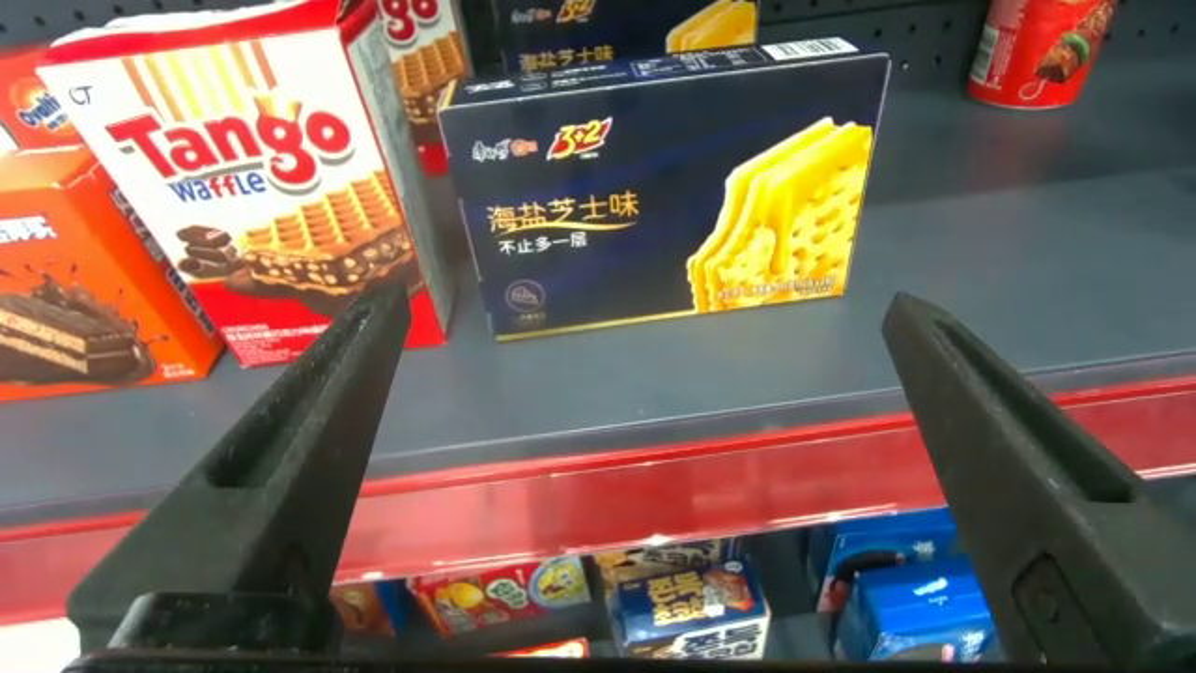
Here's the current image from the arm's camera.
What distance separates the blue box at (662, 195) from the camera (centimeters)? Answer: Roughly 22.2 cm.
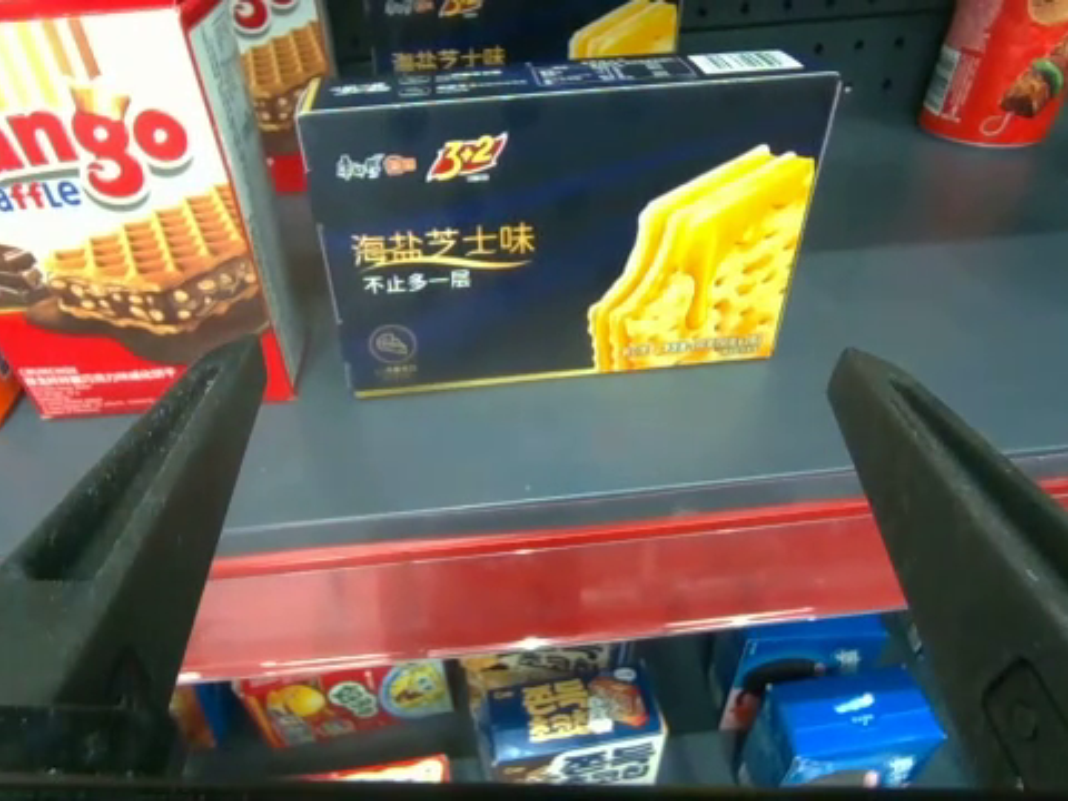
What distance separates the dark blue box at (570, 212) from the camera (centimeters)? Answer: Roughly 21.7 cm.
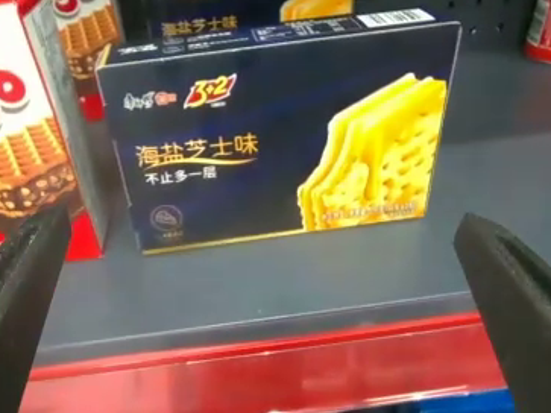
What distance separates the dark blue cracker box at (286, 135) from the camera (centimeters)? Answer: Roughly 22.3 cm.
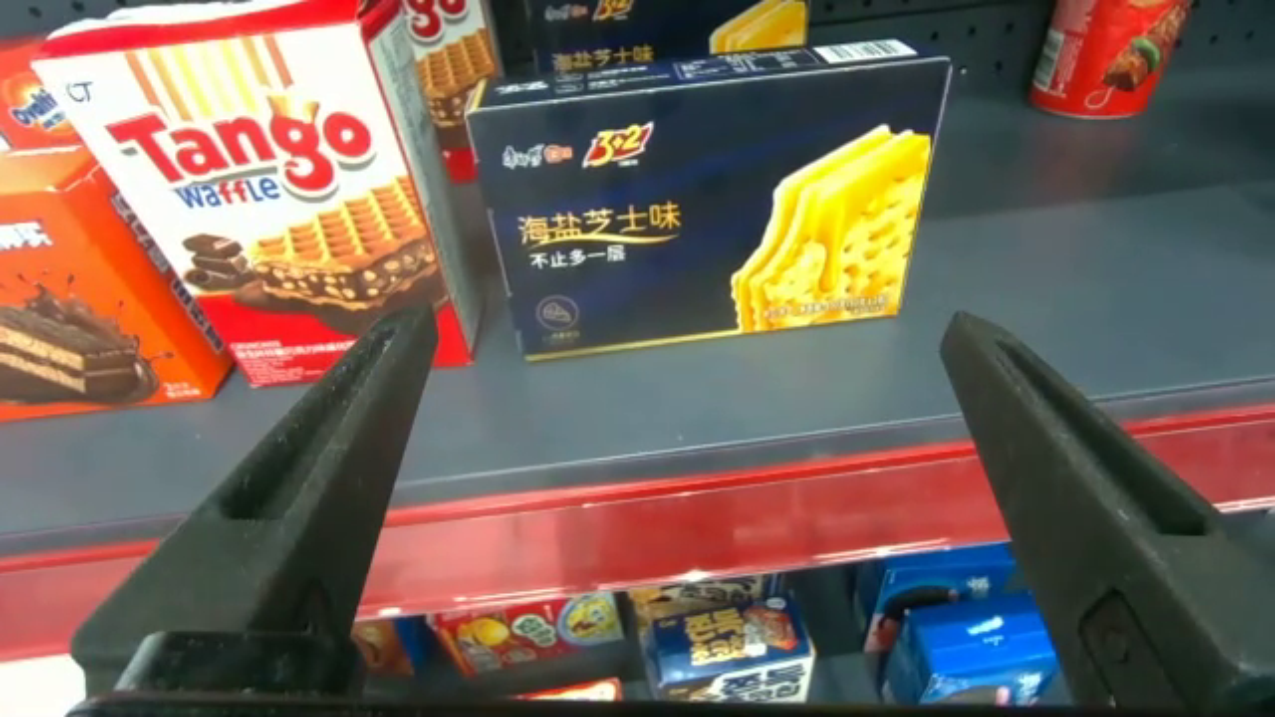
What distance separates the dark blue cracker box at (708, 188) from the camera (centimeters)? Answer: Roughly 21.7 cm.
